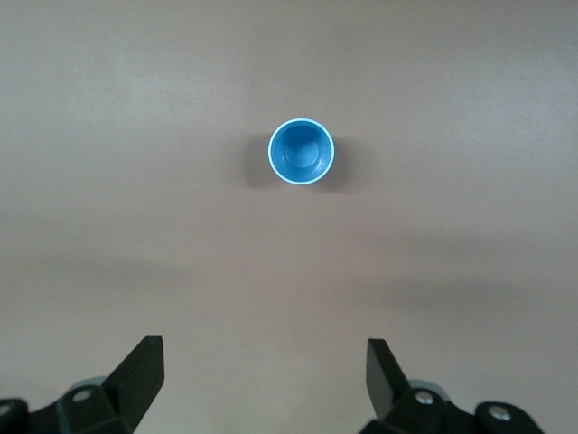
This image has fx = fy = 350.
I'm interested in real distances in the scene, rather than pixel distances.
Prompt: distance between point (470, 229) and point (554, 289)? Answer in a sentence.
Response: I'd say 168 millimeters.

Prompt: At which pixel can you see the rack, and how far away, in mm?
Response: I can't spot any rack.

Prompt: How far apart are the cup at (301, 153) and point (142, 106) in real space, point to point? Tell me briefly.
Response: Best guess: 246 millimeters.

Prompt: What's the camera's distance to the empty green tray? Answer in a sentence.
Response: I can't spot any empty green tray.

